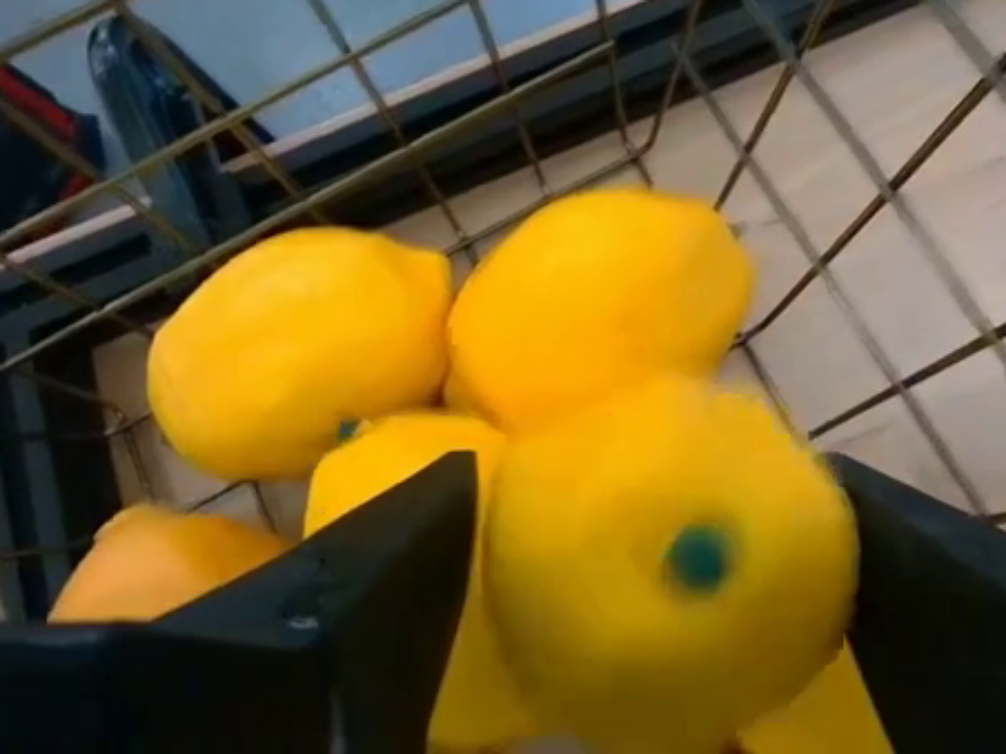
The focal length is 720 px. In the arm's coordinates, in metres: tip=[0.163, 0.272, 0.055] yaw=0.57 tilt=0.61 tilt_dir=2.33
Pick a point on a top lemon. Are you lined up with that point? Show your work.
Top lemon: at (530, 577)
Where the gripper would land if it went straight down: (649, 485)
Gap right in the image ≈ -0.013 m
Gap up in the image ≈ -0.012 m
Image right, in the arm's axes = (cos(yaw), sin(yaw)) = (cos(0.57), sin(0.57)) = (0.842, 0.540)
Image up, in the arm's axes = (-sin(yaw), cos(yaw)) = (-0.540, 0.842)
Move = gap right · image right + gap up · image up = -0.013 · (0.842, 0.540) + (-0.012) · (-0.540, 0.842) = (-0.004, -0.017) m
New position = tip + move = (0.163, 0.272) + (-0.004, -0.017) = (0.159, 0.255) m
Distance to move = √((-0.004)² + (-0.017)²) = 0.017 m
Lined up (within 0.02 m)? 0.017 < 0.02, so yes
